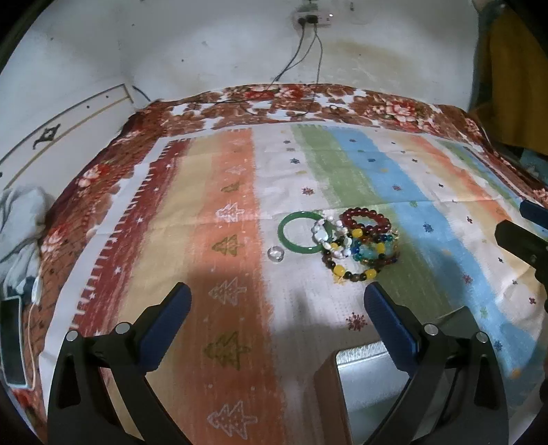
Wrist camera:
- Is the spot at [300, 369] or is the spot at [161, 76] the farther one from the camera?
= spot at [161, 76]
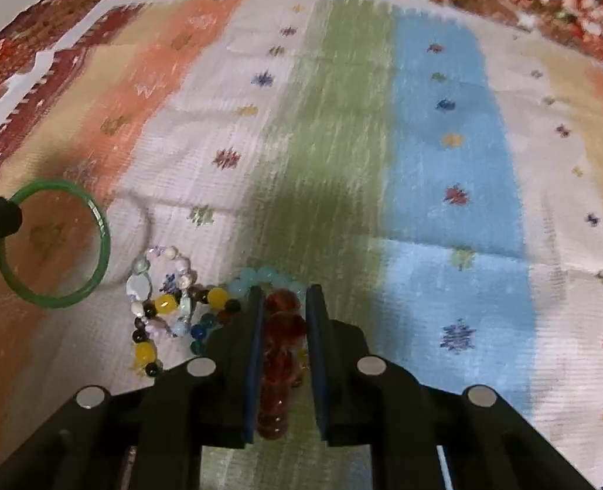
- Is the spot at [500, 12] or is the spot at [387, 75] the farther one from the camera?
= spot at [500, 12]
